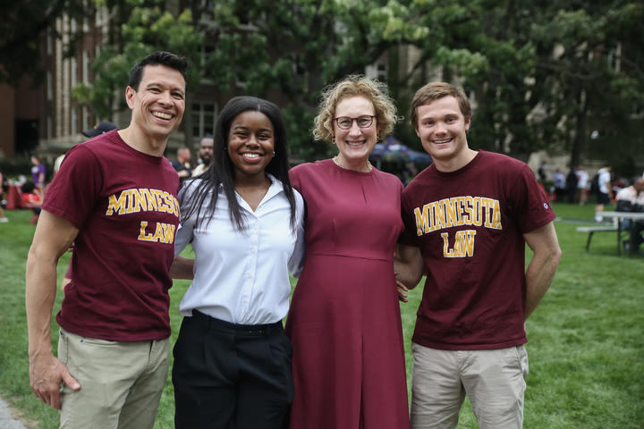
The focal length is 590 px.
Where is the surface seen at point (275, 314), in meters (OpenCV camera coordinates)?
(-0.21, 0.45, 2.65)

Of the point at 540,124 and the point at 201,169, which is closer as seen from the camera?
the point at 201,169

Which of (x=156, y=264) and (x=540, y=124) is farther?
(x=540, y=124)

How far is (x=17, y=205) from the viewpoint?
20016 mm

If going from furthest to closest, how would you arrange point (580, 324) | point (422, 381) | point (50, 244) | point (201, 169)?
point (201, 169) > point (580, 324) > point (422, 381) > point (50, 244)

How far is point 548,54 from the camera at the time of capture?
2898 cm

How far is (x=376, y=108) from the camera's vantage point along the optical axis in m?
3.17

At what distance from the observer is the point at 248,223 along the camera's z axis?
8.66 ft

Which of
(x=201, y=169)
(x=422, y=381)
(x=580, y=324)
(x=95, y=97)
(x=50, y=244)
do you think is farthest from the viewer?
(x=95, y=97)

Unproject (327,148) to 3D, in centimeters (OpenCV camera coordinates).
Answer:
(20, -222, 1980)

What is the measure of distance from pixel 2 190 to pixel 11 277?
12739 mm

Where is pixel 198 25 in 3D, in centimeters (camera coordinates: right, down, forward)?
(-469, -716, 2222)

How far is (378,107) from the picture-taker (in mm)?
3170

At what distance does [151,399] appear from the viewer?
262 cm

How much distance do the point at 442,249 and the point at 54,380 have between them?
1.81 m

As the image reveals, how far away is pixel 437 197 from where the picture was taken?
2928 millimetres

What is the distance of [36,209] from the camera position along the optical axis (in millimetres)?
14148

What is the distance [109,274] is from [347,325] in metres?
1.12

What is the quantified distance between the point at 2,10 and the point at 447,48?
13.9 meters

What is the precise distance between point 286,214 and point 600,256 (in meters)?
10.7

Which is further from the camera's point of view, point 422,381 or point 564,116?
point 564,116

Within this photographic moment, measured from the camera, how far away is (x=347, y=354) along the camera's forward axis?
2816mm

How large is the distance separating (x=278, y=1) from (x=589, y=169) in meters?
31.2
